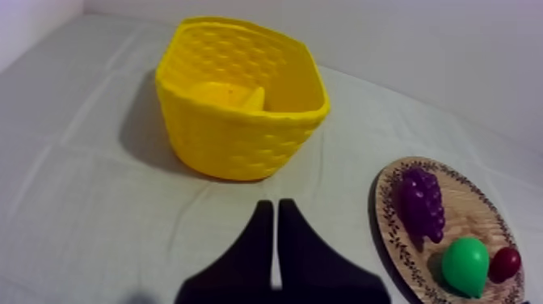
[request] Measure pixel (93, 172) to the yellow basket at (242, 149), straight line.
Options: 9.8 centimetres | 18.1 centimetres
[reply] 18.1 centimetres
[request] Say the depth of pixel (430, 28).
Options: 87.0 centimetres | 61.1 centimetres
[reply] 61.1 centimetres
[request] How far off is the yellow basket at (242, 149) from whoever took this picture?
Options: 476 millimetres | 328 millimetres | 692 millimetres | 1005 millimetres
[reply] 328 millimetres
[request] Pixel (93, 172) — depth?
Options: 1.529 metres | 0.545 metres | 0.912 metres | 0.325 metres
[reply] 0.325 metres
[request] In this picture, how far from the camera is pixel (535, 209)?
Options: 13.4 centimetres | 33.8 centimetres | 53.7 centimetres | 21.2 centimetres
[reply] 53.7 centimetres
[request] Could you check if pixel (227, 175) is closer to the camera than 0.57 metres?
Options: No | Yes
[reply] Yes
